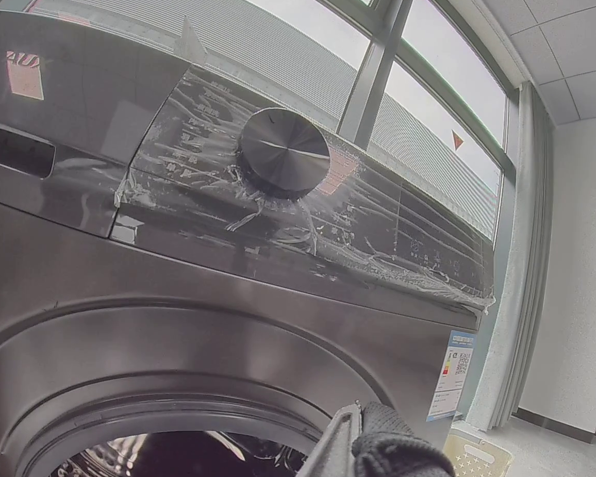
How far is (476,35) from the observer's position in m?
1.569

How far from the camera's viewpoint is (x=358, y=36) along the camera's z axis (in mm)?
1150

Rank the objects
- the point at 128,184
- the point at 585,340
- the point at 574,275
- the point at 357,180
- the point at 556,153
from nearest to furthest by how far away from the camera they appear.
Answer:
the point at 128,184
the point at 357,180
the point at 585,340
the point at 574,275
the point at 556,153

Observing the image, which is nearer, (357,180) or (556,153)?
(357,180)

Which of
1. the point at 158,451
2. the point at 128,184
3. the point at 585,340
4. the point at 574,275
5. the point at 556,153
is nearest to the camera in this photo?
the point at 128,184

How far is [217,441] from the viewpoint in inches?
16.94

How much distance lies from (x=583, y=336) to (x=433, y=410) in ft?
7.529

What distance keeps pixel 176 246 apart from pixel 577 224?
9.079 feet

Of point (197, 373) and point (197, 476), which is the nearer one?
point (197, 373)

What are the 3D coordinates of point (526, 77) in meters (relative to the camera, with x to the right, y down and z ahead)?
(1.913, -1.540, 1.655)

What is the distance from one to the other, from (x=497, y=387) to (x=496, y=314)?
0.492 metres

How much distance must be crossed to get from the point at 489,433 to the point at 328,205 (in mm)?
2038

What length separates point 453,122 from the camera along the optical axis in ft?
4.693

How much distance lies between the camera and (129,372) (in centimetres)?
14.7

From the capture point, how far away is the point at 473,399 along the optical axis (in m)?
1.321

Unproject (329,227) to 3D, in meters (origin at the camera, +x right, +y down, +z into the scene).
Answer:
(0.021, -0.008, 0.182)

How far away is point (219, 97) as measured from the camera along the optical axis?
6.56 inches

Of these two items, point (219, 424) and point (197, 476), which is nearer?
point (219, 424)

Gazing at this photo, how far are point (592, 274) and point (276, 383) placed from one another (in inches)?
101.00

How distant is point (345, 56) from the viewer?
1.124 meters

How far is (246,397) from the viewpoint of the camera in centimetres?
17.4

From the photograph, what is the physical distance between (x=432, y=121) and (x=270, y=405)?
63.30 inches

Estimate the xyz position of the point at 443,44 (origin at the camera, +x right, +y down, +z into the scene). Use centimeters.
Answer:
(87.8, -133.0, 140.7)
